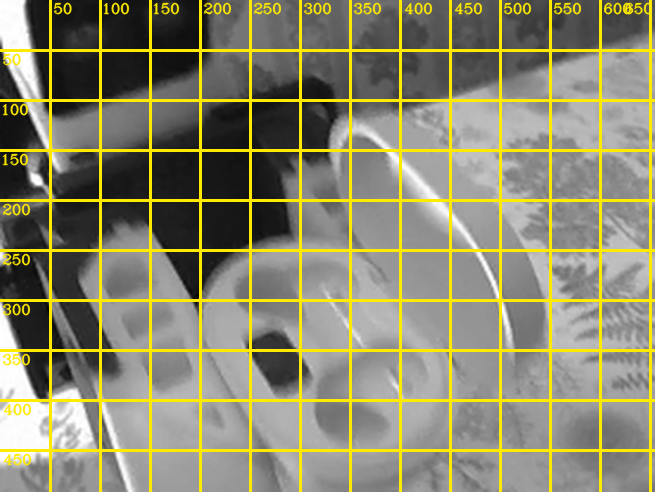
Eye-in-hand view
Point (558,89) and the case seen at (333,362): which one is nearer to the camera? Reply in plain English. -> In the depth comparison of point (558,89) and the case seen at (333,362), the closer one is the case seen at (333,362).
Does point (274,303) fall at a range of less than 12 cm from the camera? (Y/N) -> N
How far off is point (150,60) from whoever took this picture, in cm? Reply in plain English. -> Looking through the camera, point (150,60) is about 20 cm away.
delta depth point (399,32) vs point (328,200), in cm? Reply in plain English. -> The depth of point (399,32) exceeds that of point (328,200) by 60 cm.
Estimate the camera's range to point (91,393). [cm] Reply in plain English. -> In this image, the depth of point (91,393) is roughly 19 cm.
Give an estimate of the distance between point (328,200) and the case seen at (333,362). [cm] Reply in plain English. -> Point (328,200) and the case seen at (333,362) are 5 cm apart.
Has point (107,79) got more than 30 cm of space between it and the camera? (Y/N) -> N
